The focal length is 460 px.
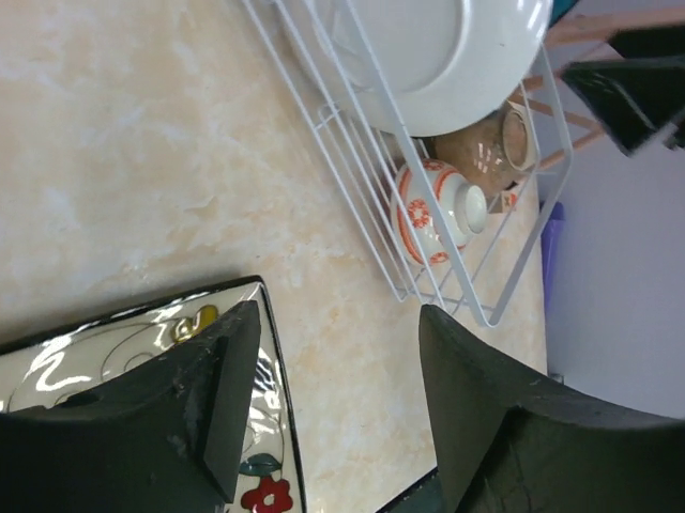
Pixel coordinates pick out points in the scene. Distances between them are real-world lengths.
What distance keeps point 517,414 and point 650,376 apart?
86.5 centimetres

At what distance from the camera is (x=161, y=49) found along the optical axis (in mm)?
308

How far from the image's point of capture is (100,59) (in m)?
0.28

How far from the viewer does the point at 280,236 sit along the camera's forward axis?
0.38 meters

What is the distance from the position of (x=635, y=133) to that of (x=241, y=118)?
283 mm

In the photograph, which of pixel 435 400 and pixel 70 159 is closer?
pixel 435 400

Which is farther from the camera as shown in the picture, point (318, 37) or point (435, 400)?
point (318, 37)

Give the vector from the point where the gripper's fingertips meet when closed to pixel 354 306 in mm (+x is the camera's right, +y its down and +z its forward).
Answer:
(14, 29, 298)

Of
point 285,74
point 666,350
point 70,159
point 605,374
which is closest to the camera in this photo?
point 70,159

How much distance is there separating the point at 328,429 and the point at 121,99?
313mm

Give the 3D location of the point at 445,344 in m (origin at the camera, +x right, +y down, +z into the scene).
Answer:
(0.024, 0.021, 0.110)

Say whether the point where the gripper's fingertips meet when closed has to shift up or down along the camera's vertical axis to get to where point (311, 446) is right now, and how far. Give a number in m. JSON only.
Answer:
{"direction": "down", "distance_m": 0.146}

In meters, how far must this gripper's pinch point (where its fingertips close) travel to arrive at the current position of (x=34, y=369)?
0.19

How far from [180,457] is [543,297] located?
2.680 feet

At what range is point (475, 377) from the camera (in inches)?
3.42

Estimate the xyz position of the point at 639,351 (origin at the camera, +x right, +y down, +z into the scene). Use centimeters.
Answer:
(49.4, 15.8, 76.9)

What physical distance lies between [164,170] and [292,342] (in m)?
0.17

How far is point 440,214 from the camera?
0.35 metres

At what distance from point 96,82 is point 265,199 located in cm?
14.2

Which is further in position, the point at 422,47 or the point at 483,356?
the point at 422,47

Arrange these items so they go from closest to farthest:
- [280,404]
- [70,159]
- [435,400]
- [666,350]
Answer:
1. [435,400]
2. [70,159]
3. [280,404]
4. [666,350]

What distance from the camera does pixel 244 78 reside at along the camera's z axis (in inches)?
14.09

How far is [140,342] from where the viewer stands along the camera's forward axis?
28.1cm

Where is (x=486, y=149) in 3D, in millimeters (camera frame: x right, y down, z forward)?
(151, -113, 488)

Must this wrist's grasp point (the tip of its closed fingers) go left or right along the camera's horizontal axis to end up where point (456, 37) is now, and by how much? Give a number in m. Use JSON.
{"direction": "right", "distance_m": 0.074}

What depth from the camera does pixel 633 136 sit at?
31.9 cm

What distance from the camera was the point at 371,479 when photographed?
18.09 inches
